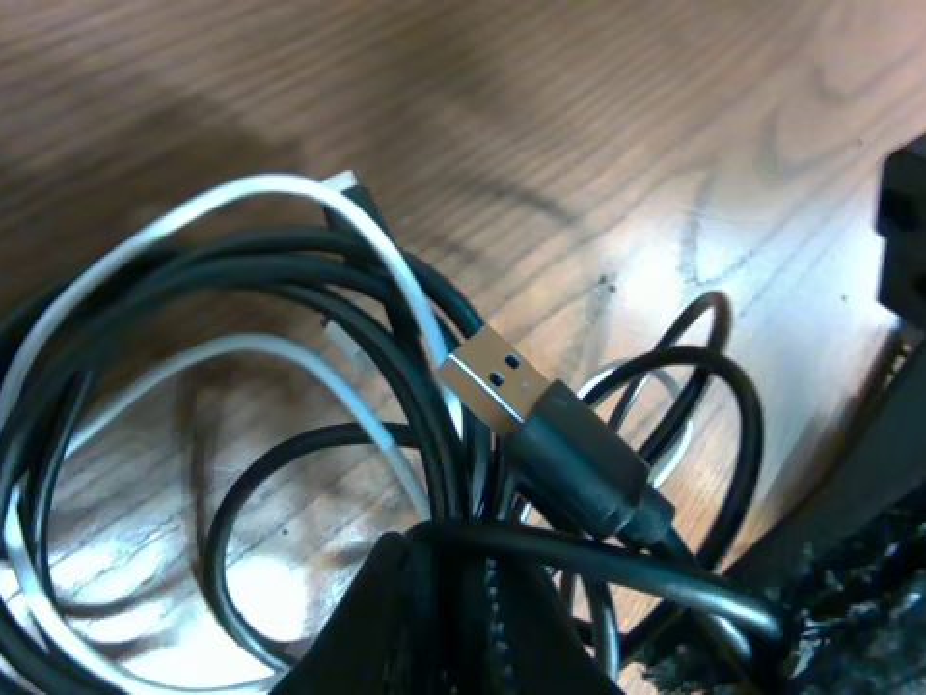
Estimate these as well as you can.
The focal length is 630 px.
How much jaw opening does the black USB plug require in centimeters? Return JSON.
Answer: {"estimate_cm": 1.4}
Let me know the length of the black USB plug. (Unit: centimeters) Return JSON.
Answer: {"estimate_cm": 4.1}
